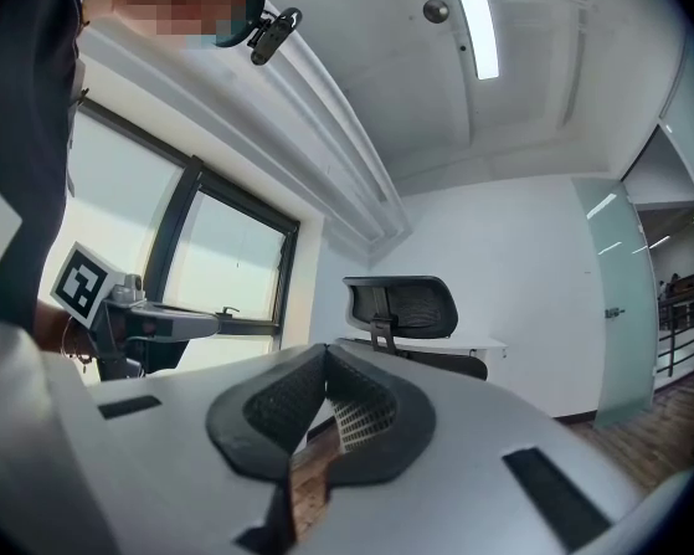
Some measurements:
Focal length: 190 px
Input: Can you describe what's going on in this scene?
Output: This is a bright, white-walled office room seen past a gripper with dark textured fingers. A mesh-backed office chair stands by a white desk, with large windows on the left and a frosted glass door on the right. A person in dark clothing is at the left edge, next to a grey device with a black-and-white square marker on it.
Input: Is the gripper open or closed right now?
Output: The gripper looks closed or nearly so, with its two dark textured fingers meeting at the far tips.
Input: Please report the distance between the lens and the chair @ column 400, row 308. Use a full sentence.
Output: From the look of it, the chair @ column 400, row 308 is 1.6 feet from the camera.
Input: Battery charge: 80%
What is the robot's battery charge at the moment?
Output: It's at 80%.
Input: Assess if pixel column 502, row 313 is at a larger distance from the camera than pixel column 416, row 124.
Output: No
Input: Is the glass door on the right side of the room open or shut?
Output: The glass door appears to be standing open.
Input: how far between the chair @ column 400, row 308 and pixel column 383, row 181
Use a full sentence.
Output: A string stretched from the chair @ column 400, row 308 to pixel column 383, row 181 would measure 3.6 feet.
